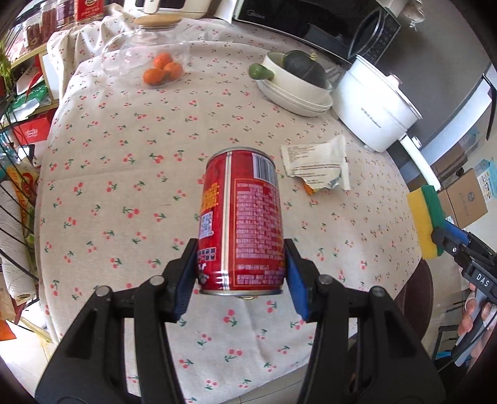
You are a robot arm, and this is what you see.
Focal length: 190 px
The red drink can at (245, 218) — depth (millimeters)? around 94 mm
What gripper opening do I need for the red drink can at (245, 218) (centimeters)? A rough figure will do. around 5 cm
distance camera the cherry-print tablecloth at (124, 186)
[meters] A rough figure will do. around 0.18 m
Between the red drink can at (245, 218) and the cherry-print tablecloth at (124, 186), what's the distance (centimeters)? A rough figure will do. around 16 cm
